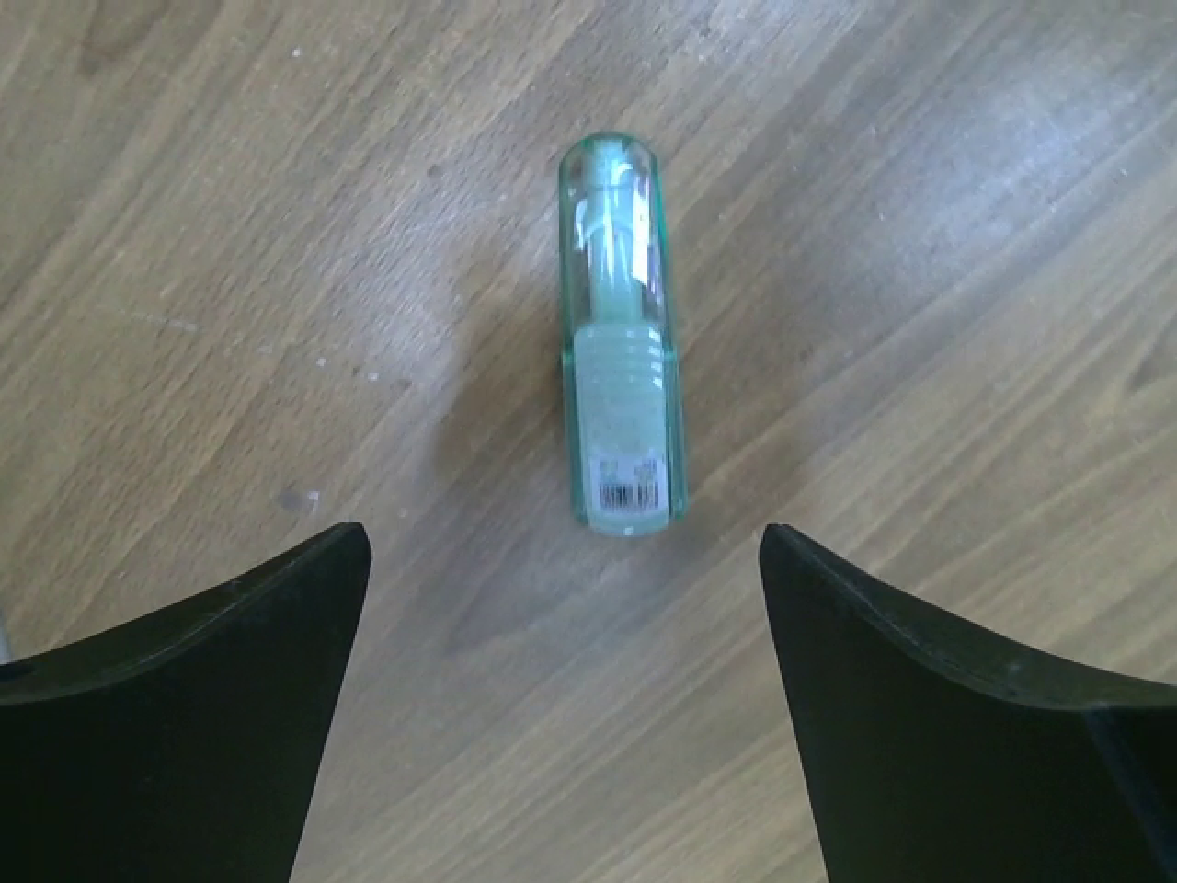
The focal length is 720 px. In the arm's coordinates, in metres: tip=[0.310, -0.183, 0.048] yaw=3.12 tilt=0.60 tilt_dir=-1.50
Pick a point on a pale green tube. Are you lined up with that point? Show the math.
Pale green tube: at (622, 403)
Going straight down, the gripper lands at: (571, 508)
Gap right in the picture ≈ 0.011 m
Gap up in the picture ≈ 0.026 m
Picture right, in the arm's axes = (cos(yaw), sin(yaw)) = (cos(3.12), sin(3.12)) = (-1.000, 0.022)
Picture up, in the arm's axes = (-sin(yaw), cos(yaw)) = (-0.022, -1.000)
Move = gap right × picture right + gap up × picture up = 0.011 × (-1.000, 0.022) + 0.026 × (-0.022, -1.000) = (-0.012, -0.026) m
Goal = tip + move = (0.310, -0.183) + (-0.012, -0.026) = (0.298, -0.209) m
Length of the move = √((-0.012)² + (-0.026)²) = 0.029 m
Lined up (within 0.02 m)? 0.029 ≥ 0.02, so no
